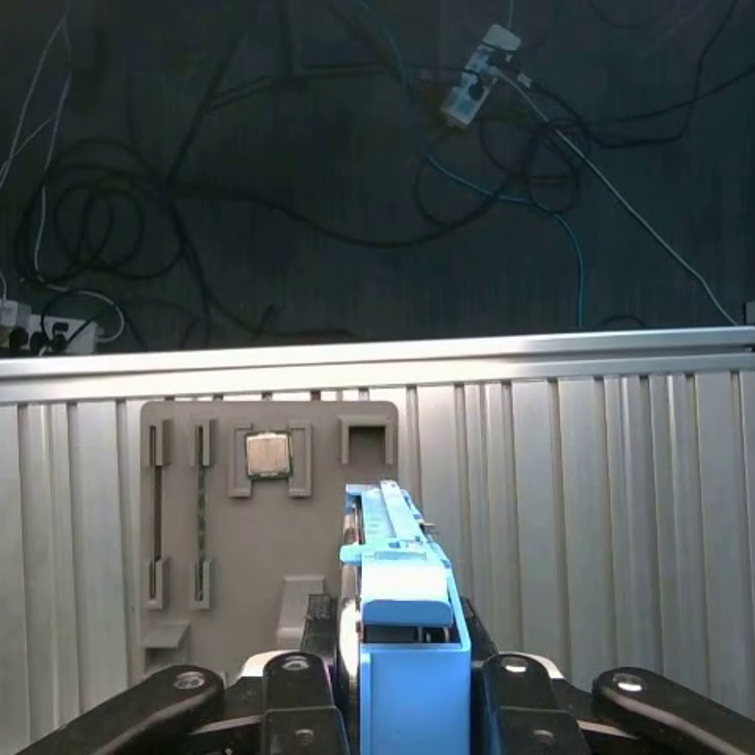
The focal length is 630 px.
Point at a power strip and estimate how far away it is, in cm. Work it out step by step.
Pixel: (463, 103)
Edges: (449, 125), (508, 30)
Span in the image = √((508 - 449)² + (125 - 30)²) = 112 px
Physical span ≈ 25.1 cm
Distance = focal length × physical span / span in the image = 630 × 25.1 / 112 = 141.2 cm
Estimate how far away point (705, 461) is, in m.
0.52
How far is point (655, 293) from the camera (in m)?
1.36
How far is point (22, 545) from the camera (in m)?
0.50
